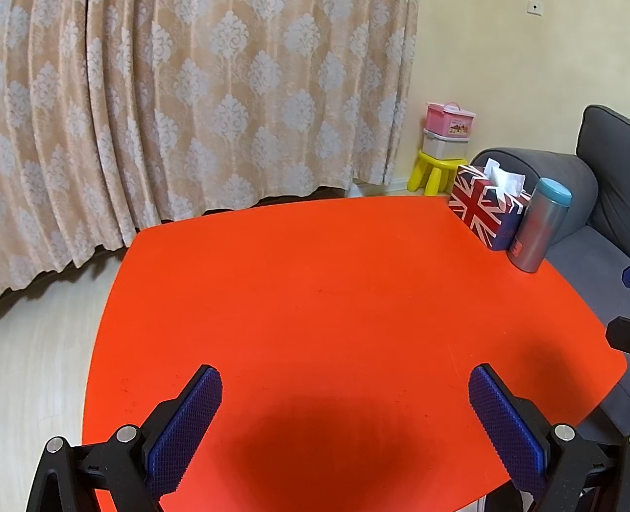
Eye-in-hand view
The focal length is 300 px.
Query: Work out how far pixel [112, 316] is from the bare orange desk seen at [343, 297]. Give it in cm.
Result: About 31.4 cm apart.
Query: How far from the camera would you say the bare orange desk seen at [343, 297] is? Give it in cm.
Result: I'd estimate 37.2 cm.
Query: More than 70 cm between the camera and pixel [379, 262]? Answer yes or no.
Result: No.
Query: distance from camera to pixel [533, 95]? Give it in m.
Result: 1.012 m, roughly.
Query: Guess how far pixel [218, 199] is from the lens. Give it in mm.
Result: I'd estimate 1196 mm.
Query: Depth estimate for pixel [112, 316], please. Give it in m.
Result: Pixel [112, 316] sits about 0.335 m away.
